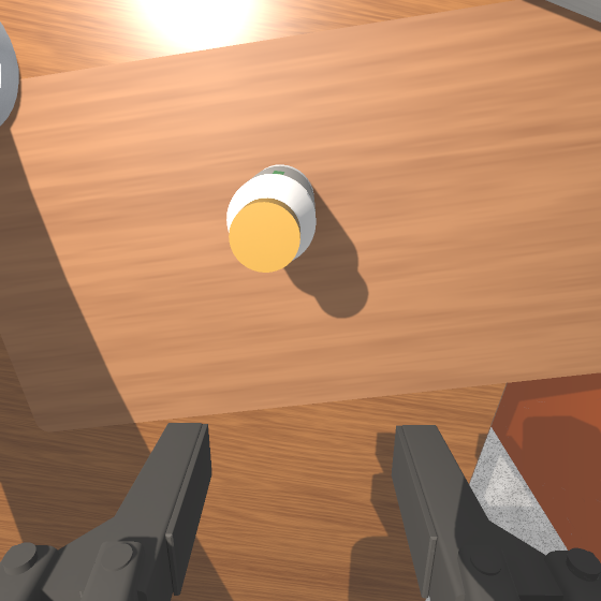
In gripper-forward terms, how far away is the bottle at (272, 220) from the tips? roughly 9.8 centimeters
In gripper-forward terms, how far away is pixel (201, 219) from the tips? roughly 21.8 centimeters
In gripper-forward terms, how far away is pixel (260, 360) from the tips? roughly 21.6 centimeters
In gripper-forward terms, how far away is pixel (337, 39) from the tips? roughly 21.9 centimeters
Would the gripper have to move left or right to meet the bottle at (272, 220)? left
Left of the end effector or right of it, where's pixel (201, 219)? left
